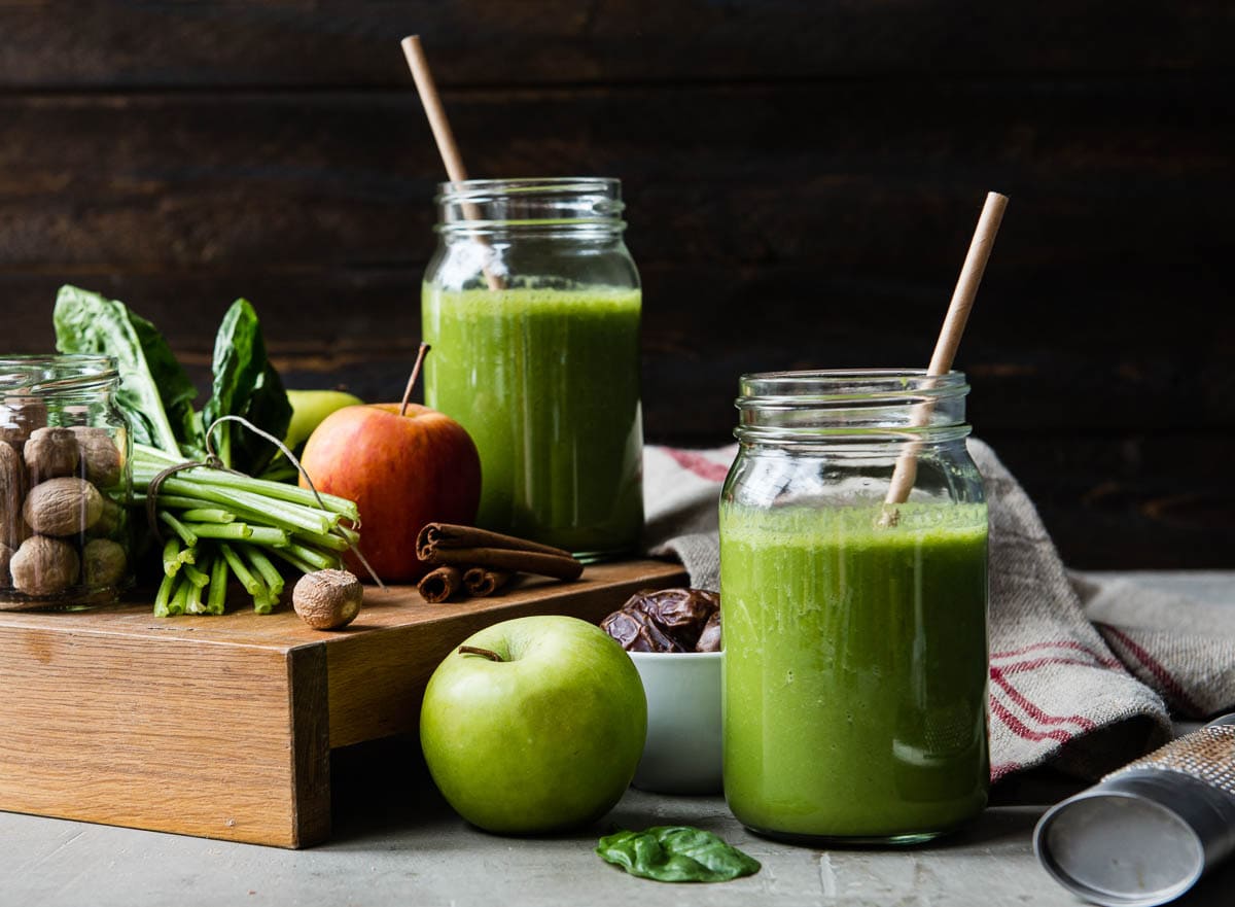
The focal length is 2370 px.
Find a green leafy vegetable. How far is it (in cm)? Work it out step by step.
Position in the image: (203, 494)
Endpoints: (74, 287), (282, 591)
Span in the image = √((282 - 74)² + (591 - 287)²) = 368 px
Actual span ≈ 12.9 cm
Depth = focal length · actual span / span in the image = 2370 · 12.9 / 368 = 83.1 cm
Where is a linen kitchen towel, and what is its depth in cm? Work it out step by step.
Position in the image: (1033, 628)
Endpoints: (643, 469), (1227, 707)
Span in the image = √((1227 - 643)² + (707 - 469)²) = 631 px
Actual span ≈ 23.0 cm
Depth = focal length · actual span / span in the image = 2370 · 23.0 / 631 = 86.4 cm
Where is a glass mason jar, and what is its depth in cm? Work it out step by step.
Position in the image: (853, 608)
Endpoints: (850, 371), (857, 841)
Span in the image = √((857 - 850)² + (841 - 371)²) = 470 px
Actual span ≈ 14.1 cm
Depth = focal length · actual span / span in the image = 2370 · 14.1 / 470 = 71.1 cm
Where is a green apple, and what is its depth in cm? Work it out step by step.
Position in the image: (533, 724)
Endpoints: (437, 783), (632, 665)
Span in the image = √((632 - 437)² + (783 - 665)²) = 228 px
Actual span ≈ 7.0 cm
Depth = focal length · actual span / span in the image = 2370 · 7.0 / 228 = 72.8 cm
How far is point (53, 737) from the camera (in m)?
0.763
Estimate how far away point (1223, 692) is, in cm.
85.2
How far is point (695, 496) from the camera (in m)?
0.957
